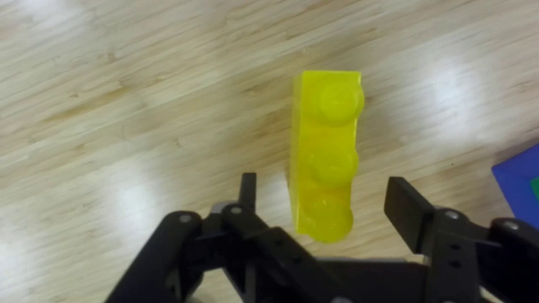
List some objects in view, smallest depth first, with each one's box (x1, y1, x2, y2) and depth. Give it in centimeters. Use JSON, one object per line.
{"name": "yellow toy brick", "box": [289, 71, 364, 242], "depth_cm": 18.0}
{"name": "blue block", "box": [492, 144, 539, 229], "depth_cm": 22.7}

